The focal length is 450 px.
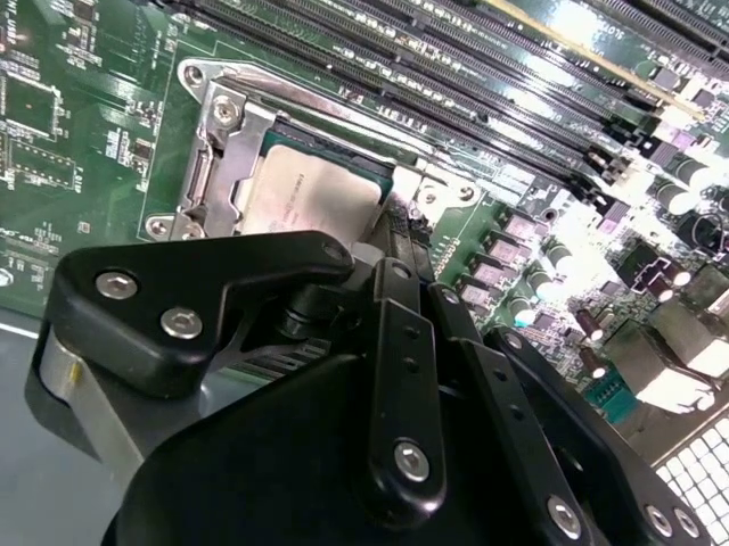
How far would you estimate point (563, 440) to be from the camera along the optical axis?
9.8 centimetres

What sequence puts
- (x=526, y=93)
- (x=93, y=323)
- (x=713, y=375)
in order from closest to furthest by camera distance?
(x=93, y=323)
(x=526, y=93)
(x=713, y=375)

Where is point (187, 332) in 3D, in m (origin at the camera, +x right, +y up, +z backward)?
(-0.028, -0.010, -0.072)

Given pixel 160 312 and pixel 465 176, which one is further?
pixel 465 176

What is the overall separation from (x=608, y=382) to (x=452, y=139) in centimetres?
13.4

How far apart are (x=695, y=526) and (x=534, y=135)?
4.26 inches

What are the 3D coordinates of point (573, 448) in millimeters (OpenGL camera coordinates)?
(45, -38, -96)

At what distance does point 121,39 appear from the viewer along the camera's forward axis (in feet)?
0.424

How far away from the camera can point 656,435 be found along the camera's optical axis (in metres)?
0.182

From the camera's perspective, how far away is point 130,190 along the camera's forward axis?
15.4cm

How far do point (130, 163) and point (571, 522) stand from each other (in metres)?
0.155

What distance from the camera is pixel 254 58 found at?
131mm

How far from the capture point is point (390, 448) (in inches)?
2.50

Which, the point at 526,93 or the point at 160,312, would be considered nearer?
the point at 160,312

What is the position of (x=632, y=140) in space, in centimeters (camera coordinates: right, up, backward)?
(7.9, 3.8, -13.1)

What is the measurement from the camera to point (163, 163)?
149 mm

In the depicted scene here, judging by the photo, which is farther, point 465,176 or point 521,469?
point 465,176

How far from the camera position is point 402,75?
0.133 meters

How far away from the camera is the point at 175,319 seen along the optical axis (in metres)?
0.073

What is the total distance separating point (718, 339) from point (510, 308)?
70mm

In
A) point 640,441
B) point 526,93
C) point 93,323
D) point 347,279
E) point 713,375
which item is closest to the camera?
point 93,323

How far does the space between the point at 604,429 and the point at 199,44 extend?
14.5 cm
